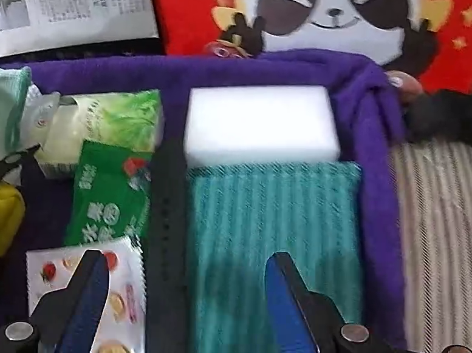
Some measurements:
Dragging the fruit-print packet seen at [118, 298] to the left in the image: toward the centre or away from the centre?
away from the centre

Suppose the tissue pack gets bumped rightward in the photo. Does that move it toward the centre?
yes

Which has less clearance from the photo's top edge, the green packet seen at [111, 201] or the fruit-print packet seen at [118, 298]?
the green packet

Suppose the image were accidentally flipped top-to-bottom. On which side of centre would the fruit-print packet seen at [118, 298] then be, left or right?
left

If you push the tissue pack toward the centre of the photo, on which side of it are you, right or left?
left

